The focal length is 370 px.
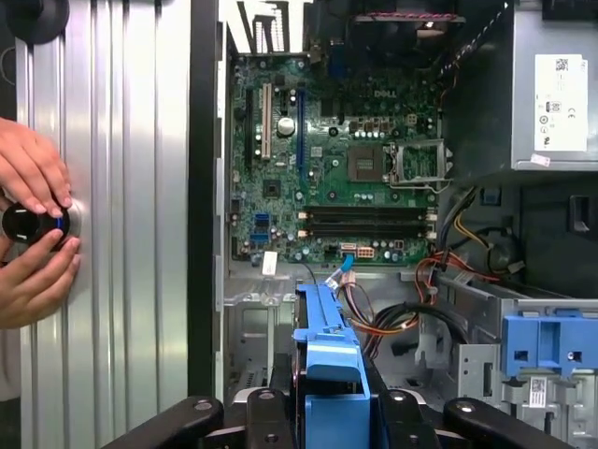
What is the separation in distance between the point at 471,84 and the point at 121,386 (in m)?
0.53

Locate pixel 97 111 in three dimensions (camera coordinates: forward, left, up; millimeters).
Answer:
(455, 250, 146)

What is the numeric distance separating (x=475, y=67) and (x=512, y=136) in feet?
0.35

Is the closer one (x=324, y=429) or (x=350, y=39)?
(x=324, y=429)

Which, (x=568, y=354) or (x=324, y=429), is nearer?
(x=324, y=429)

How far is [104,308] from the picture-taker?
459 millimetres

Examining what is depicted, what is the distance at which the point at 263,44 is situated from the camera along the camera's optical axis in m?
0.40

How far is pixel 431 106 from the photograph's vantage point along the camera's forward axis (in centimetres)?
43.6

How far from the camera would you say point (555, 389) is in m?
0.30

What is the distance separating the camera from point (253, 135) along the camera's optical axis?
0.43m

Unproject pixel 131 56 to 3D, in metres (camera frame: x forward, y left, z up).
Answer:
(0.451, 0.207, 0.213)

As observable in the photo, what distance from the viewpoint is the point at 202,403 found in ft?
0.35

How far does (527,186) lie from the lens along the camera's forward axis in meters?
0.42

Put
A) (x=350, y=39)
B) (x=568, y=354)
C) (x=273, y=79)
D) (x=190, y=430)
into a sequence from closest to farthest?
(x=190, y=430) < (x=568, y=354) < (x=350, y=39) < (x=273, y=79)

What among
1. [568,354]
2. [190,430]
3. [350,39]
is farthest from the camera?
[350,39]

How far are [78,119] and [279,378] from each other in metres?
0.46

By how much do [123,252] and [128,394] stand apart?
17.9 centimetres

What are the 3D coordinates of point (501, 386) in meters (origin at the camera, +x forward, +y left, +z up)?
(0.299, -0.165, -0.128)

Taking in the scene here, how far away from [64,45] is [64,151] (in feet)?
0.42

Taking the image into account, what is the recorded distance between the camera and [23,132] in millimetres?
427

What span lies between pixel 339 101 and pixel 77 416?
1.665 ft

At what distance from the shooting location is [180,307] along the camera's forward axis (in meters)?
0.46

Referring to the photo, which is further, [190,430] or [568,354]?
[568,354]
